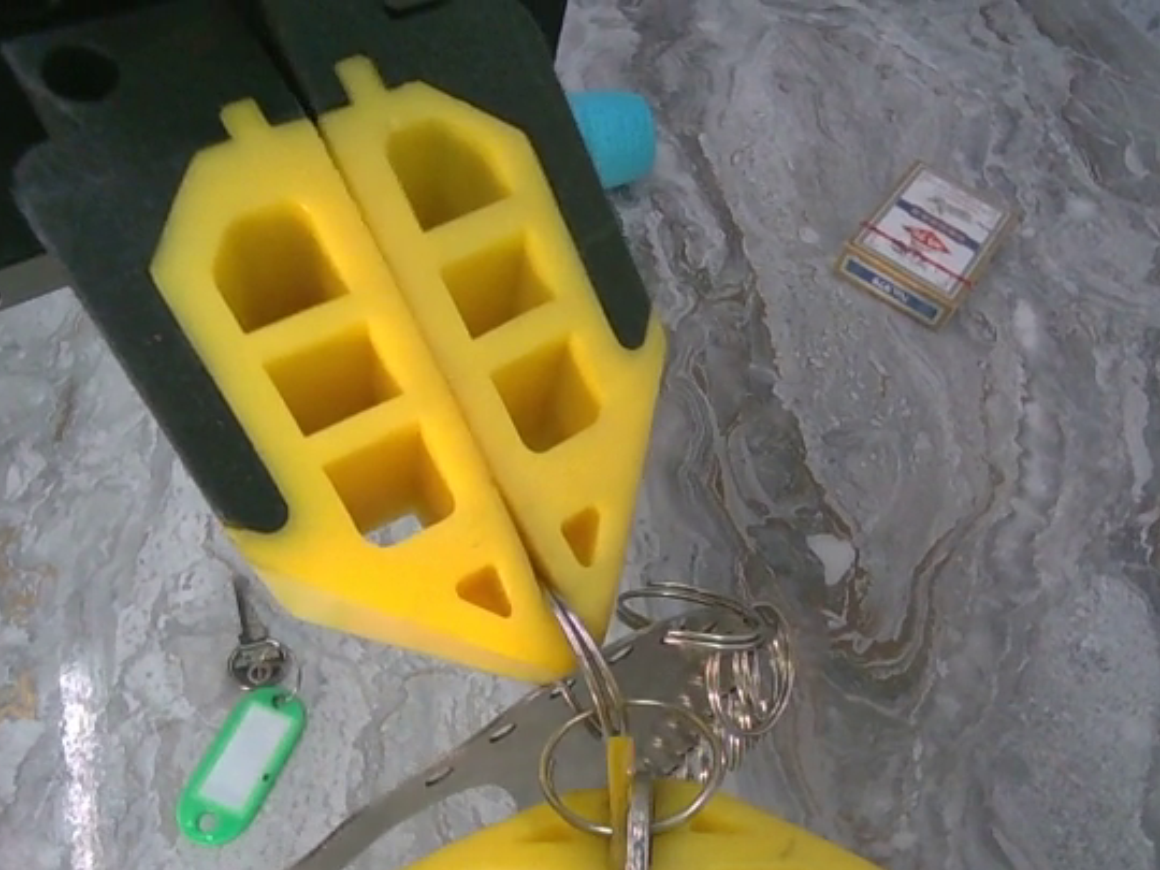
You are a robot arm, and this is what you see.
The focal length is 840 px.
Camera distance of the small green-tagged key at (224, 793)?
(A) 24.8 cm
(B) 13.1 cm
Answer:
(A) 24.8 cm
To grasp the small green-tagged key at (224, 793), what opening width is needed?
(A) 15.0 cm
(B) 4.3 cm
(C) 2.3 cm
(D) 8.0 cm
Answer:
(C) 2.3 cm
